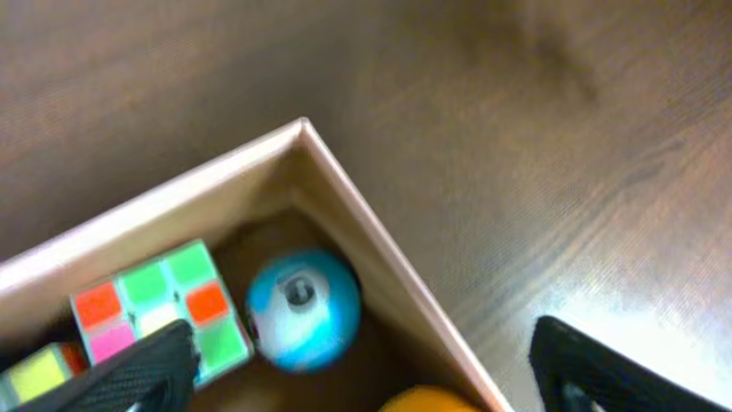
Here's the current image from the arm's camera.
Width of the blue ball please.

I'd put it at 2.0 inches.

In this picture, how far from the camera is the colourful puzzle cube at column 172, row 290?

It's about 6.3 inches away.

